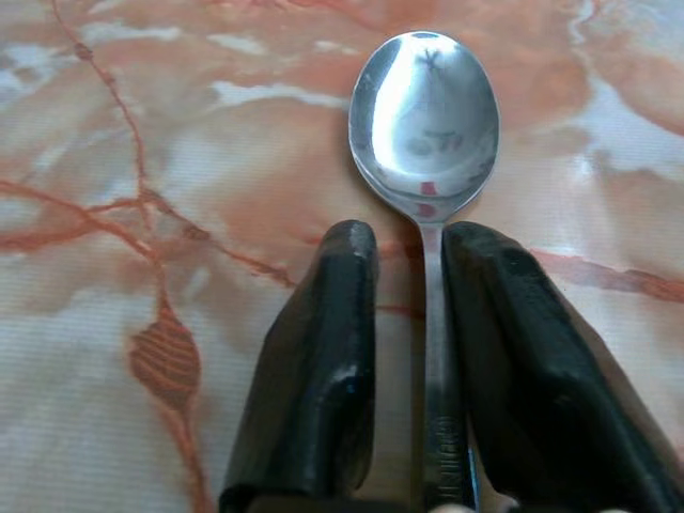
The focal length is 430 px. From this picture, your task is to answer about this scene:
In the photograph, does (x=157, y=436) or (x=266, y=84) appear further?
(x=266, y=84)

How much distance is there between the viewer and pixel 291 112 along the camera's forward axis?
0.435 feet

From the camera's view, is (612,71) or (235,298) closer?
(235,298)

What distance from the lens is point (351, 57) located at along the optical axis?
0.145 meters

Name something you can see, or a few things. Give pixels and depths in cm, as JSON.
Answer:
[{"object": "spoon", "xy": [428, 129], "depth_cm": 13.3}]

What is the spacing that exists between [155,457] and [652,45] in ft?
0.640

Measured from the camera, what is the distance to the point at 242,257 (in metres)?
0.106

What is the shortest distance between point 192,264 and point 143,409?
3.4 cm

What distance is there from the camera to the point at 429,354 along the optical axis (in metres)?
0.090

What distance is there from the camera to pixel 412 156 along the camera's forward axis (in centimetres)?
13.0

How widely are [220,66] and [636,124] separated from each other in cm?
13.3

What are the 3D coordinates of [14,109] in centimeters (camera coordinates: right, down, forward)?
(-10.3, -4.5, 13.6)

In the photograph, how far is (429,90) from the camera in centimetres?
13.7

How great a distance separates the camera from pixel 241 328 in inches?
3.74

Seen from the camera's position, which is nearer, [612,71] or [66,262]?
[66,262]

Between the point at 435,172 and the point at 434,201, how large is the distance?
0.44 inches

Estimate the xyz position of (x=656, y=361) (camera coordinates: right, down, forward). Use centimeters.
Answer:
(6.5, 2.2, 8.9)

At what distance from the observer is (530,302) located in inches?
2.91
